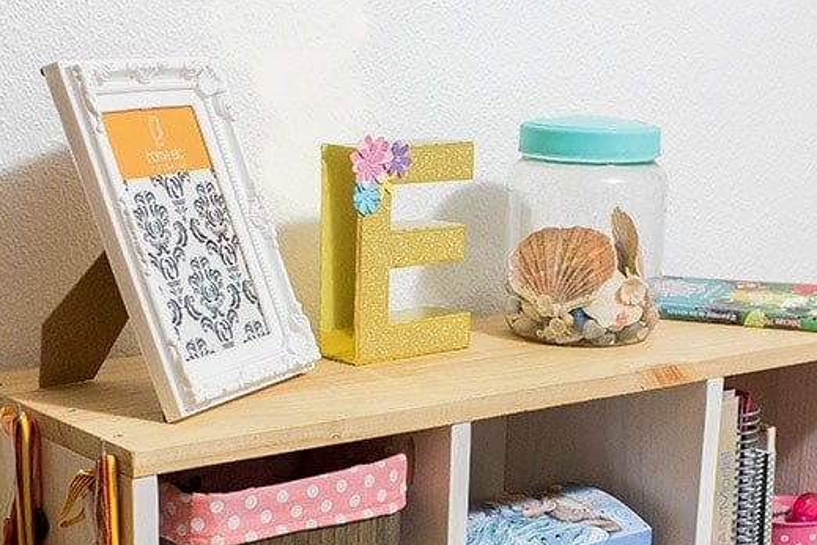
When the spiral notebook at (x=750, y=512) and the pink polka dot fabric liner at (x=280, y=506) are compared by distance to the camera, the closer is the pink polka dot fabric liner.
When the spot at pixel (x=115, y=207) and the spot at pixel (x=805, y=336) are compared by distance to the camera, the closer is the spot at pixel (x=115, y=207).
Looking through the camera, the spot at pixel (x=430, y=404) is about 6.2 ft away.
